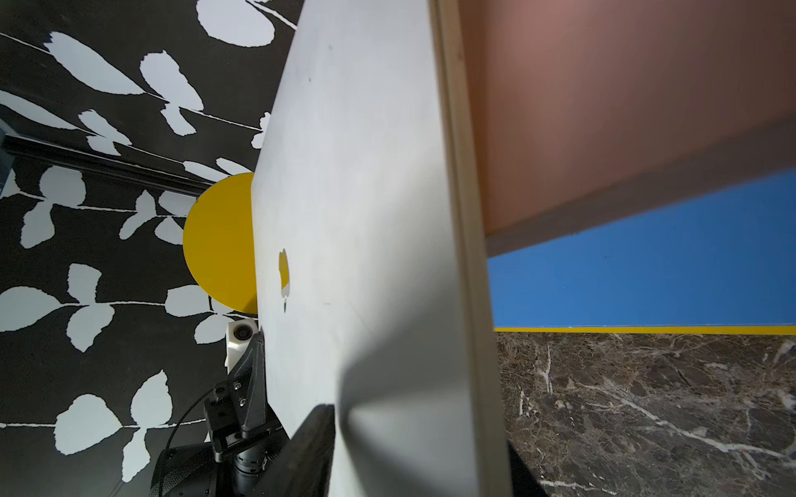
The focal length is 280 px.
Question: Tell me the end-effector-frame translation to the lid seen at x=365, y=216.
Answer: left: 0.9 centimetres / up: 6.1 centimetres / forward: 1.3 centimetres

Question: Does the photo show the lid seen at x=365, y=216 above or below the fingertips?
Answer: above

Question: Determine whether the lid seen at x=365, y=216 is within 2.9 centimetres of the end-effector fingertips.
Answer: no

